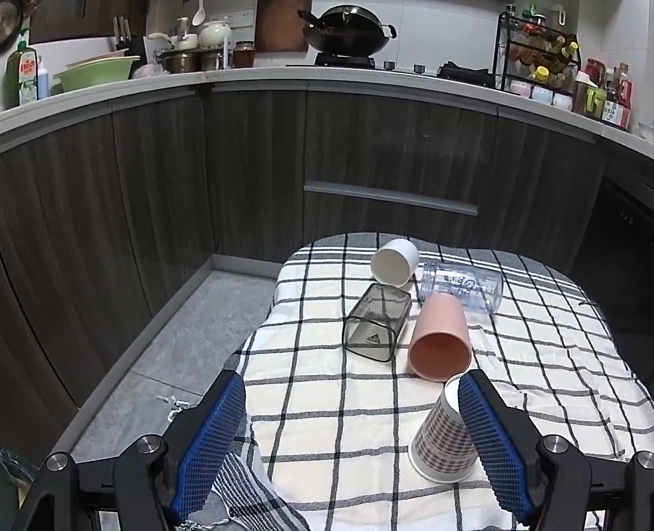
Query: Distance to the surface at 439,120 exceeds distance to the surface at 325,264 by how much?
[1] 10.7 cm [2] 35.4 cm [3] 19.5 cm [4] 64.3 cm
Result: 2
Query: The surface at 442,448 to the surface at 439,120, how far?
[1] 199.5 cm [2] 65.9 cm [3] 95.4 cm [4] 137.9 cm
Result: 3
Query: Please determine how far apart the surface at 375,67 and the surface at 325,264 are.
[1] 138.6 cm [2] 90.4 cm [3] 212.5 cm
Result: 2
